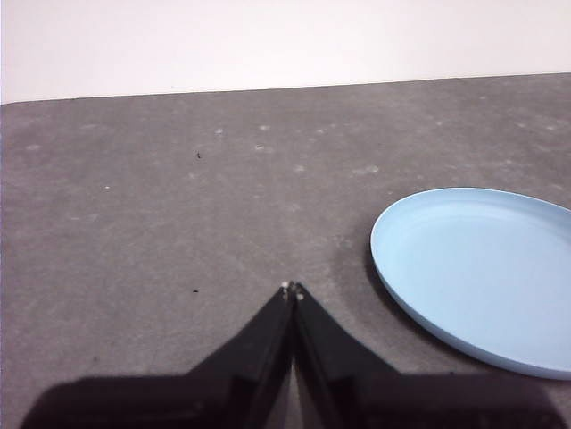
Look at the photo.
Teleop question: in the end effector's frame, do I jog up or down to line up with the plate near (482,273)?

down

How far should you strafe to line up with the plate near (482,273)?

right by 14.4 cm

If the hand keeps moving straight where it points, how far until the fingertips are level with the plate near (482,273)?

~15.9 cm

